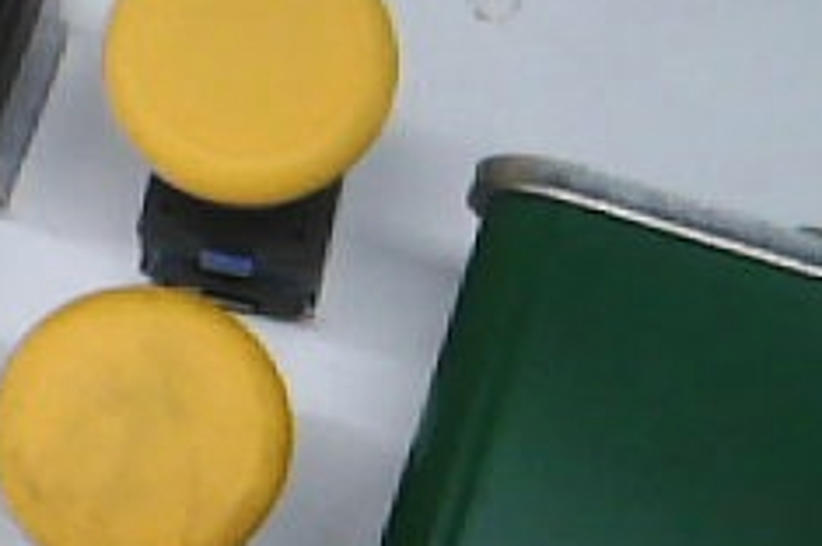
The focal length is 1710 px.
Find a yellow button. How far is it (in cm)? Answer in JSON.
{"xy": [250, 36], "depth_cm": 22.1}
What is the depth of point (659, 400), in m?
0.22
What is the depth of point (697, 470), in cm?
22.3
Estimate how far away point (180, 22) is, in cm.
22.1
